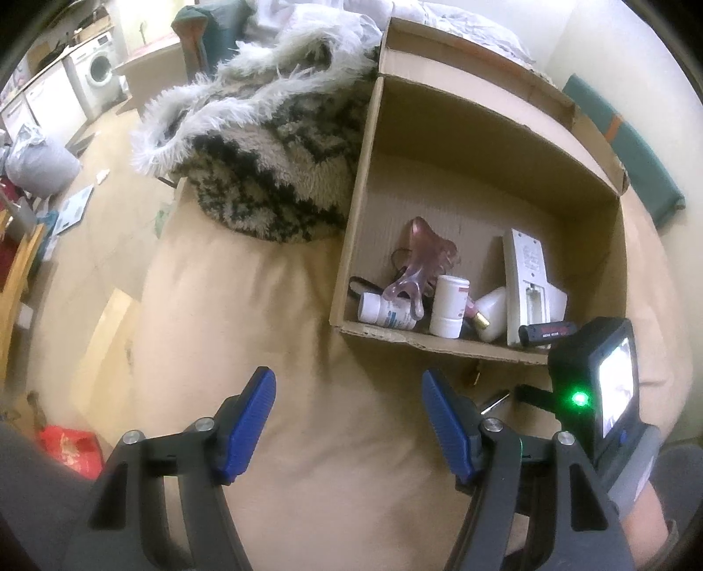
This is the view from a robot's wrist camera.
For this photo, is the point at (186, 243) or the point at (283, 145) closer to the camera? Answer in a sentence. Between the point at (186, 243) and the point at (283, 145), the one that comes first in depth is the point at (283, 145).
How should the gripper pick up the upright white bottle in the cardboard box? Come down from above, close gently around its sides, and lift straight up so it doesn't knock the items packed next to it.
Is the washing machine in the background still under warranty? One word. Unknown
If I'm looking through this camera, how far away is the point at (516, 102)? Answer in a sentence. The z-distance from the camera to the point at (516, 102) is 20.0 cm.
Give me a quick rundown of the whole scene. Two dark gripper arms with blue pads reach over a tan fabric surface, with an open cardboard box of small items ahead of them. A shaggy, patterned grey blanket is piled to the left of the box, and a device with a lit screen and a green light is at the right. The floor and a front-loading washing machine are visible at the upper left.
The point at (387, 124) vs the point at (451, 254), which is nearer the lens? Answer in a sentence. The nearer to the camera, of the point at (387, 124) and the point at (451, 254), is the point at (387, 124).
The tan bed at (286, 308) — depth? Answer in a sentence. The tan bed at (286, 308) has a depth from the camera of 22.5 cm.
